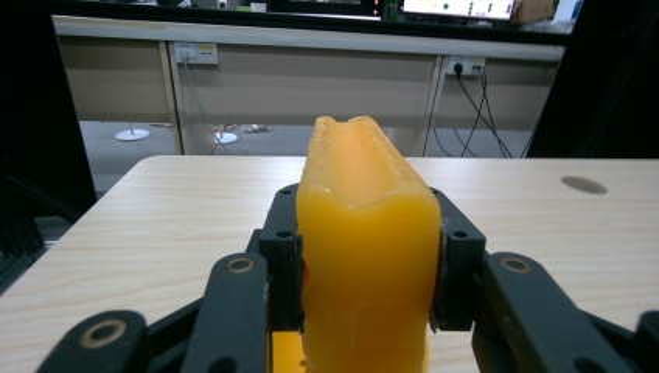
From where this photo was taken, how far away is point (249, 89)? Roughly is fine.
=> 1.5m
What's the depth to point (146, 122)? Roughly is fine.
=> 1.4m
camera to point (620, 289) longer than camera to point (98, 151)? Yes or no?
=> no
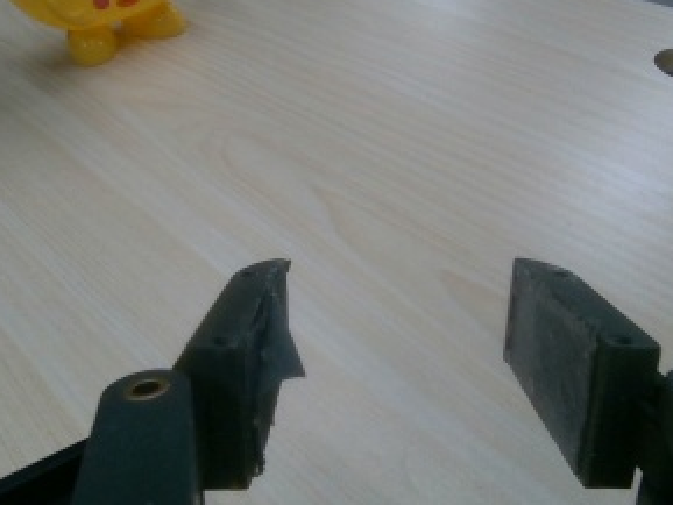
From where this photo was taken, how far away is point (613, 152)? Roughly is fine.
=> 0.3m
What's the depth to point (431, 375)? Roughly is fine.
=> 0.2m
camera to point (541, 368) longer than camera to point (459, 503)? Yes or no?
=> no
